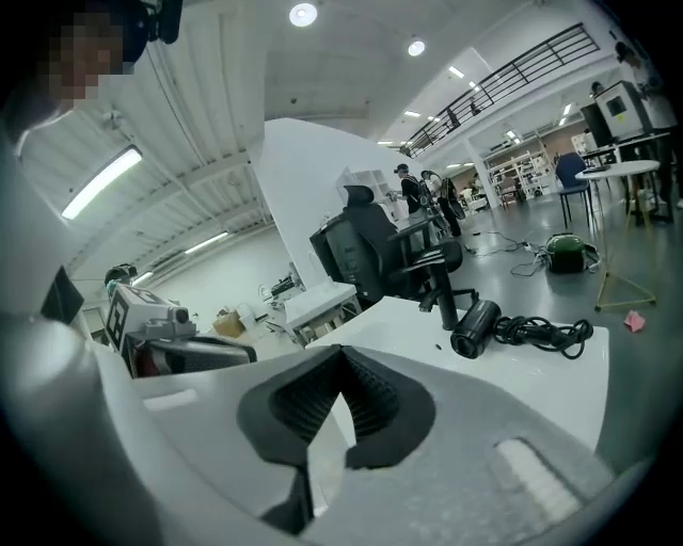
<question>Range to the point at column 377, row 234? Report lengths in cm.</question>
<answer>112.7 centimeters.</answer>
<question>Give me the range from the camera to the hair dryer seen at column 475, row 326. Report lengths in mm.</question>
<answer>Somewhere near 233 millimeters.</answer>
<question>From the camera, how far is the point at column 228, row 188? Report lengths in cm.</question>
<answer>The point at column 228, row 188 sits about 231.6 centimeters away.</answer>
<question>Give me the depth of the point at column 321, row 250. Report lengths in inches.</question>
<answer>Close to 68.6 inches.</answer>
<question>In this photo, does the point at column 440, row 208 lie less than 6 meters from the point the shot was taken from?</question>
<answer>Yep.</answer>
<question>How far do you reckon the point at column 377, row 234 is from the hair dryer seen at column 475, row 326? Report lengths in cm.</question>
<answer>They're about 96.1 centimeters apart.</answer>
